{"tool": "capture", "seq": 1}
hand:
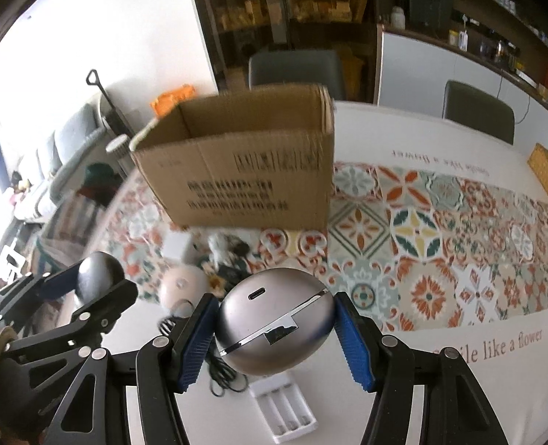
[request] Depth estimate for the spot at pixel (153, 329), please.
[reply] 24.1 cm
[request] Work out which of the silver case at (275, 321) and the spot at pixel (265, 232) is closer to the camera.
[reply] the silver case at (275, 321)
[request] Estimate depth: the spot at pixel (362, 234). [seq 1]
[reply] 29.1 cm
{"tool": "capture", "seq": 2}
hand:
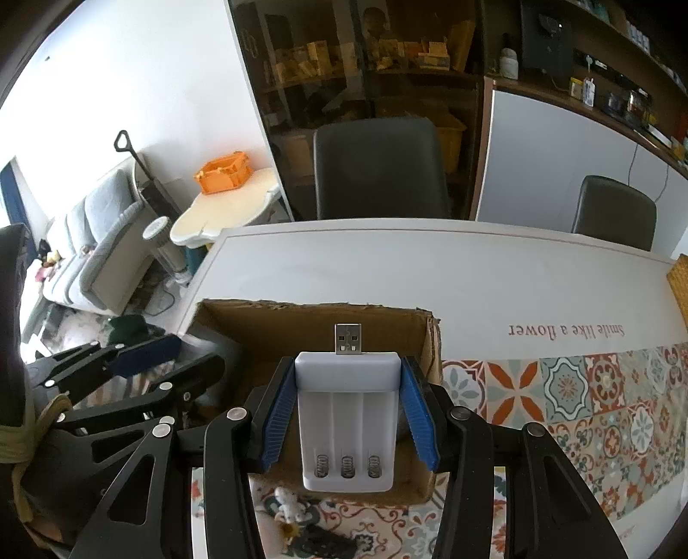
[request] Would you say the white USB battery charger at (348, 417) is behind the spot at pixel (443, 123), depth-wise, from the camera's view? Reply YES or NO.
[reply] NO
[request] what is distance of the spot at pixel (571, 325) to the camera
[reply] 31.8 cm
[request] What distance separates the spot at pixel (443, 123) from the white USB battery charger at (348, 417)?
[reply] 111.9 cm
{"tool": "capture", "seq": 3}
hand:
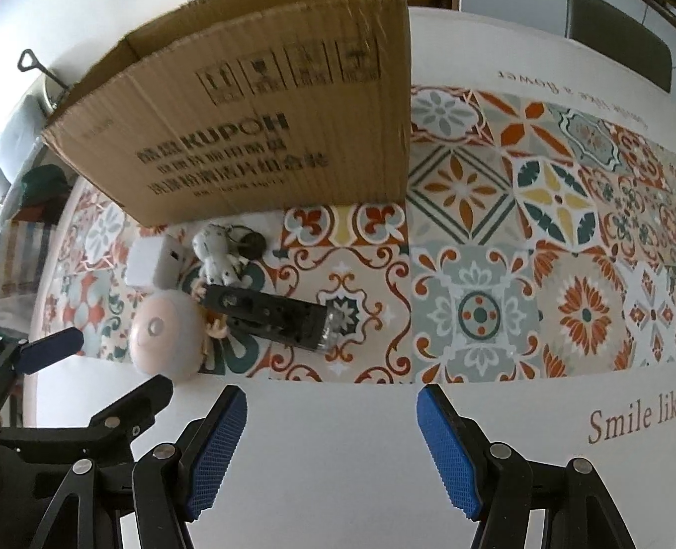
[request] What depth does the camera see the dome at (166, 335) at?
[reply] 17.4 cm
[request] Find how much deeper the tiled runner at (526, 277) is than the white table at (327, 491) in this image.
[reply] 3.2 cm
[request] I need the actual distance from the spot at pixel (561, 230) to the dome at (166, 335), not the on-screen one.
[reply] 29.8 cm
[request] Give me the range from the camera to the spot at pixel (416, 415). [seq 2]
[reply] 8.3 cm
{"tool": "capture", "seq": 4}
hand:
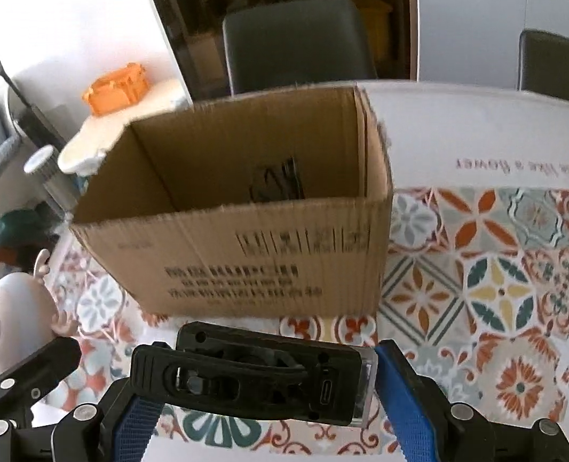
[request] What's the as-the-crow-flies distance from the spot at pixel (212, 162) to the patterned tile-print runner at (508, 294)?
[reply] 33.8 cm
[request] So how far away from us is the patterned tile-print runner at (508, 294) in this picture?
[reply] 27.3 cm
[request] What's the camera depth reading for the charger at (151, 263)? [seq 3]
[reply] 20.4 cm
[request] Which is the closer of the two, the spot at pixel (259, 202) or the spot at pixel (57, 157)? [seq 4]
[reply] the spot at pixel (259, 202)
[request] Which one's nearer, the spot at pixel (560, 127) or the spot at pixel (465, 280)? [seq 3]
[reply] the spot at pixel (465, 280)
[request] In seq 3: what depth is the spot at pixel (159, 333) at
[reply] 17.4 cm
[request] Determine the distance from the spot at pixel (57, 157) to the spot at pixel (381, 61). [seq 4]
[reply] 145.5 cm
